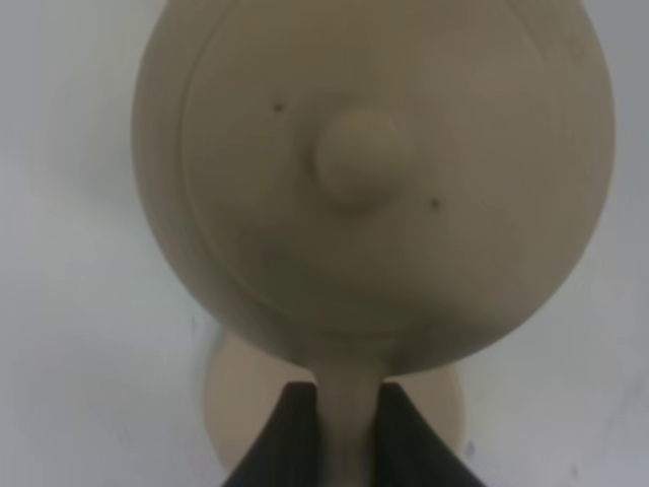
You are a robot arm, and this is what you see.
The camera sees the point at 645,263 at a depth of 0.232 m.
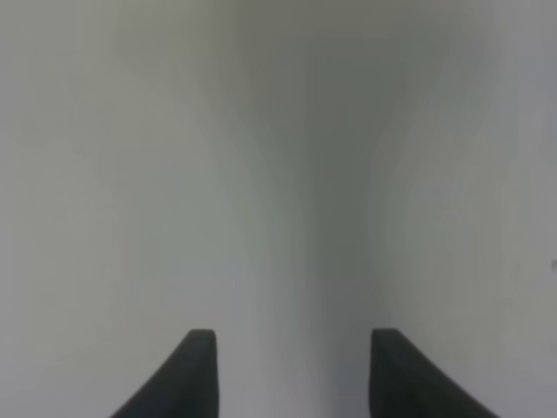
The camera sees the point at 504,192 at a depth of 0.247 m.
